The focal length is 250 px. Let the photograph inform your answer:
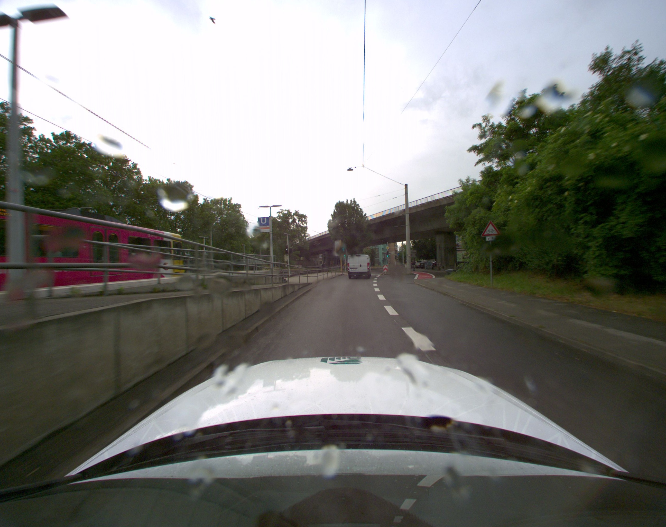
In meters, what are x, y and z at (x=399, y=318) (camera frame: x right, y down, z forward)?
(1.71, 1.53, 6.90)

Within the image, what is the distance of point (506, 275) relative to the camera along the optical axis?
13105 millimetres

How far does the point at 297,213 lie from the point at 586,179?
65.5m

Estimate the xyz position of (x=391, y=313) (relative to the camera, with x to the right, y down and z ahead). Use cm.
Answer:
(162, 154, 749)

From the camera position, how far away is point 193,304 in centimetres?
403

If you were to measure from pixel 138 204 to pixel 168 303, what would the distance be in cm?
3769

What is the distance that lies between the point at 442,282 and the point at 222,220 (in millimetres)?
41891

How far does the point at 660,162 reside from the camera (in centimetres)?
529

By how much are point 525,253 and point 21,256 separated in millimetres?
15352

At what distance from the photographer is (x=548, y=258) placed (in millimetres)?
9633

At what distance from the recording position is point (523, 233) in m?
11.2

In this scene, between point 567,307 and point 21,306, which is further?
point 567,307

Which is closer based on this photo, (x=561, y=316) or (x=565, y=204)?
(x=561, y=316)

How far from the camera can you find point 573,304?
7.16 m

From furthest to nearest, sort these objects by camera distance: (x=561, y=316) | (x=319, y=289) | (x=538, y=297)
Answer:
(x=319, y=289) > (x=538, y=297) > (x=561, y=316)

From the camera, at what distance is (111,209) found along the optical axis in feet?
92.8

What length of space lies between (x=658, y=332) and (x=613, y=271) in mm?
3221

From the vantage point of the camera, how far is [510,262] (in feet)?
45.7

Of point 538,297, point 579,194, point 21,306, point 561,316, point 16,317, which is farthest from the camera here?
point 538,297

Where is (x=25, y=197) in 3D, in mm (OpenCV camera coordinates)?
(-4371, -887, 3490)

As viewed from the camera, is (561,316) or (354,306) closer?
(561,316)

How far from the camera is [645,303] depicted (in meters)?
6.14

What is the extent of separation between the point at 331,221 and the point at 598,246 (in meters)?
35.7
